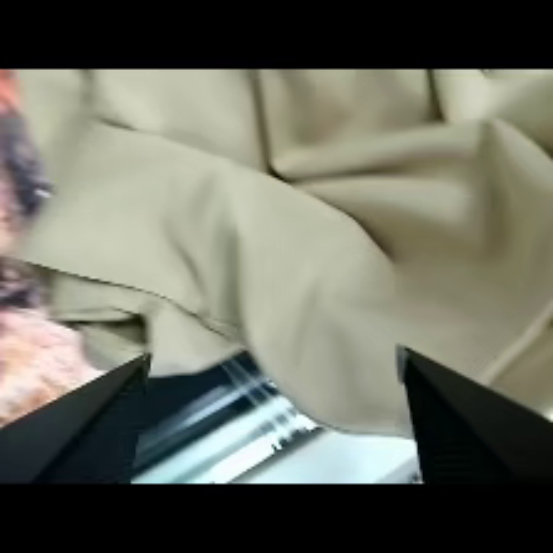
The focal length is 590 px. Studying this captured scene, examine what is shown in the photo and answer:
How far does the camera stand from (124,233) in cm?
36.5

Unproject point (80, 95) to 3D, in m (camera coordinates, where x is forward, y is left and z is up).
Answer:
(0.354, 0.107, 0.114)

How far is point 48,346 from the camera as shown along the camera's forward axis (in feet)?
1.22

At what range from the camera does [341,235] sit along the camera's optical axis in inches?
15.21

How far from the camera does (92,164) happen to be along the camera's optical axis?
36.1cm

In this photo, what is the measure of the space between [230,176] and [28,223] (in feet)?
0.41

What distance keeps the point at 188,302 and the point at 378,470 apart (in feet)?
0.69

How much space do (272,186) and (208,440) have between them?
0.18 meters

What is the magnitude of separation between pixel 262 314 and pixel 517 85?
25.7cm

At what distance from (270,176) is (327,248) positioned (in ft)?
0.20

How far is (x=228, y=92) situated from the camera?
378 millimetres

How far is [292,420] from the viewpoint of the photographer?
0.43 metres

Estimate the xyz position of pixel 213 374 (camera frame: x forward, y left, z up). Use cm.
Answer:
(40.8, 3.1, -6.1)

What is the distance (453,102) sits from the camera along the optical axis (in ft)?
1.38

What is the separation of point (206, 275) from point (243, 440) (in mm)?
129

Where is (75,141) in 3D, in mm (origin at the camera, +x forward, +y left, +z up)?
(356, 110, 86)

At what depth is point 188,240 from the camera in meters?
0.37

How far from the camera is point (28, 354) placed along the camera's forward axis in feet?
1.21
